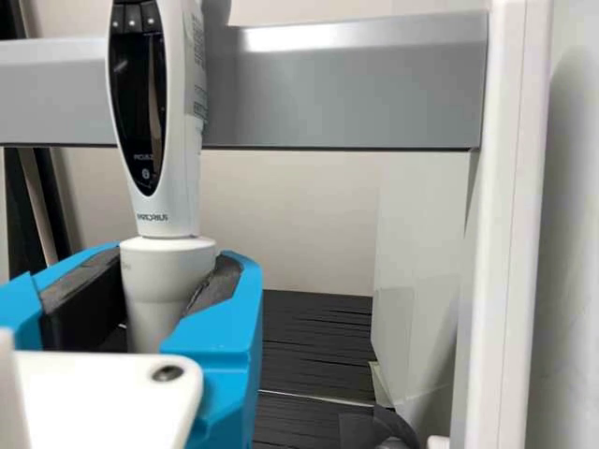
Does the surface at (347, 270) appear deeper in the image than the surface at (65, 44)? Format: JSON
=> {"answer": true}
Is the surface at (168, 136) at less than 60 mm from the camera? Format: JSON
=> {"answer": false}
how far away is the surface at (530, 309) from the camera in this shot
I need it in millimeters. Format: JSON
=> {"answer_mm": 146}
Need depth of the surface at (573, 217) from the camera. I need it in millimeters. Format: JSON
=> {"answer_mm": 165}
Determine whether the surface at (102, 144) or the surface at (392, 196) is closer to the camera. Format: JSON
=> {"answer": "surface at (102, 144)"}
